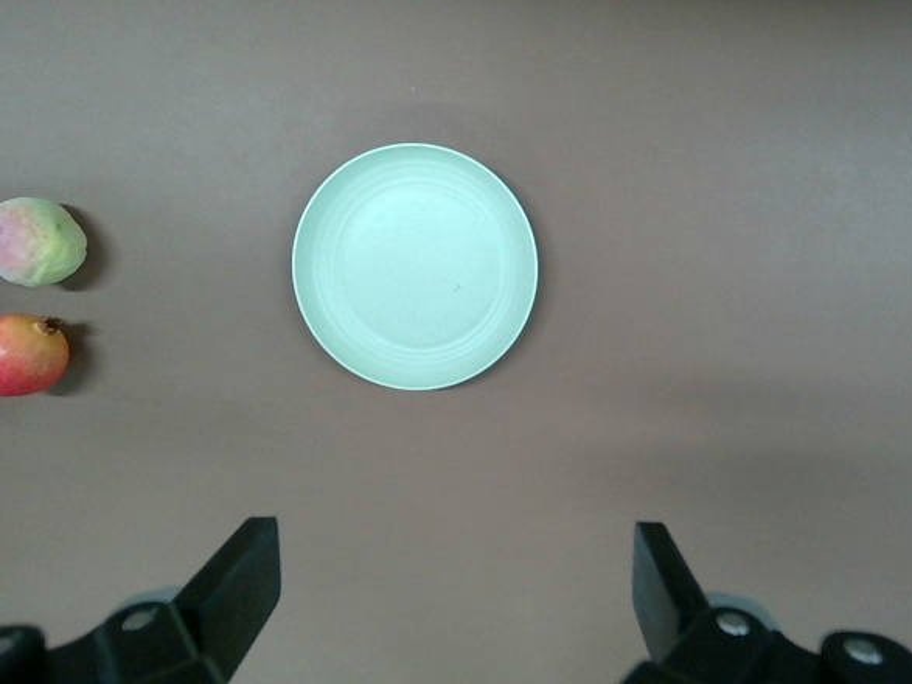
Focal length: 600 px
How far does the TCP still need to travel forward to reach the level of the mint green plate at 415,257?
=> Around 421 mm to go.
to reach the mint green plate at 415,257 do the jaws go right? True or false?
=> False
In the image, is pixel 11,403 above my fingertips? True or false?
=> True.
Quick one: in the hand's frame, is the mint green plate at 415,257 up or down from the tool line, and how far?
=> The gripper should go 65 mm up.
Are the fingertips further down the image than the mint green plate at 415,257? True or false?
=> True.
